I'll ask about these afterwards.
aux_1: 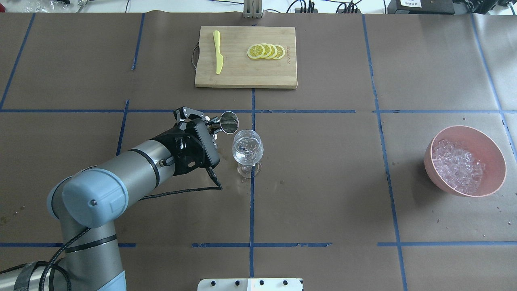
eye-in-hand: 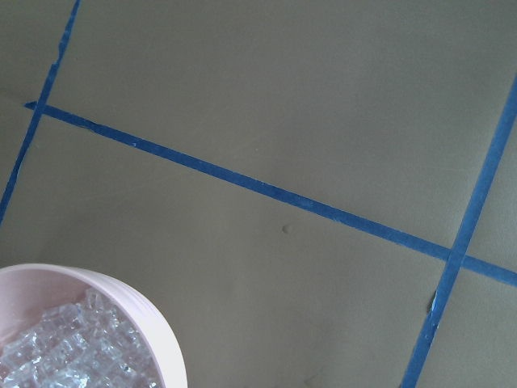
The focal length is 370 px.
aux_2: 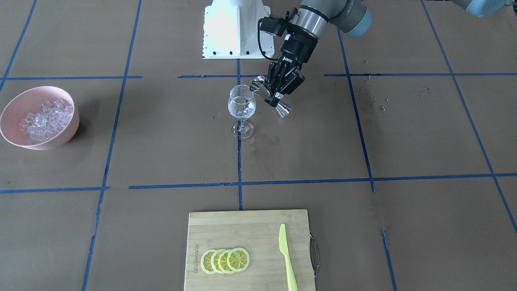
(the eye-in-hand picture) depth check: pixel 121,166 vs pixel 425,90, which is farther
Pixel 121,166
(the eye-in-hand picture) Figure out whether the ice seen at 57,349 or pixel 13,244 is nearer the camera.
The ice seen at 57,349
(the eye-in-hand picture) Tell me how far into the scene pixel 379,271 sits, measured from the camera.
Around 29.7cm
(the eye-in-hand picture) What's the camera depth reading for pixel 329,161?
Around 31.0cm
